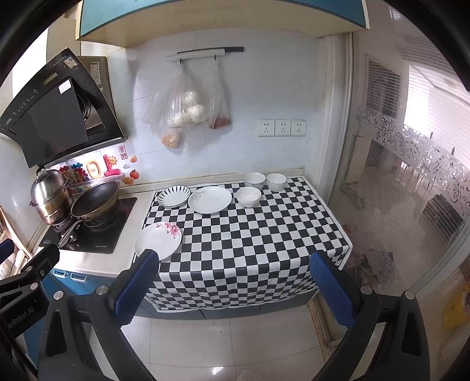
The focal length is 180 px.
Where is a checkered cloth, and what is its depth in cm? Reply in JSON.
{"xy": [238, 256], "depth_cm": 62.0}
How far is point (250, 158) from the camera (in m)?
0.96
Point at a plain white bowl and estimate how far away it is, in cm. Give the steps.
Position in the image: (253, 179)
Edges: (244, 177), (264, 182)
Size in the image = sqrt((264 - 244)^2 + (182 - 177)^2) = 21 px
Physical size ≈ 11.0 cm
Depth = focal length * physical size / size in the image = 180 * 11.0 / 21 = 94.3 cm
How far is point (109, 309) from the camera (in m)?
0.05
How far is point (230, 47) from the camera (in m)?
0.59
